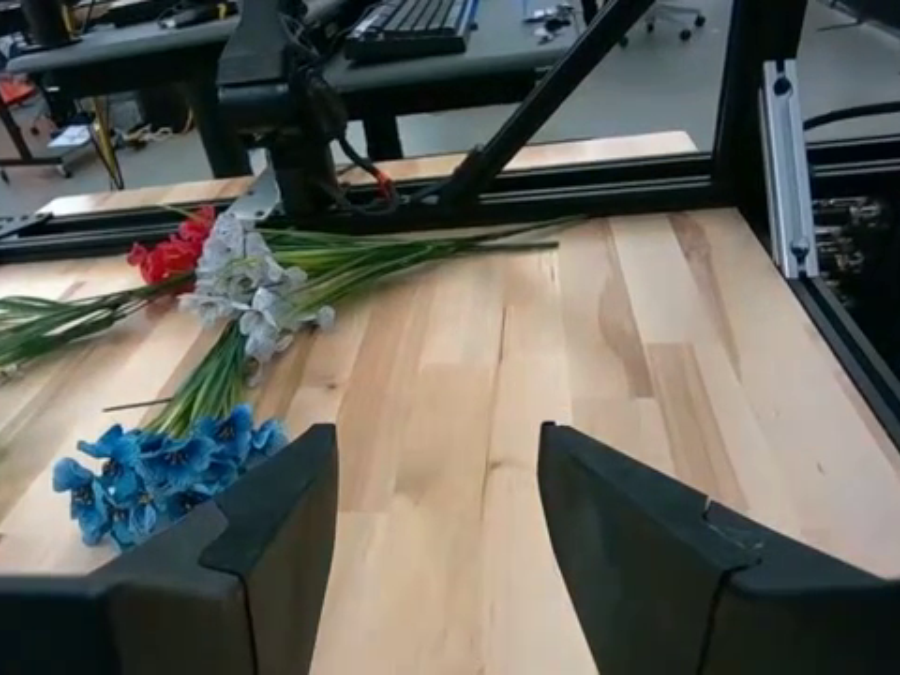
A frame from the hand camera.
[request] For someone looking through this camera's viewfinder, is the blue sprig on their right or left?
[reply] Left
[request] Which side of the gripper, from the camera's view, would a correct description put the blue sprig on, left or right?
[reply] Left
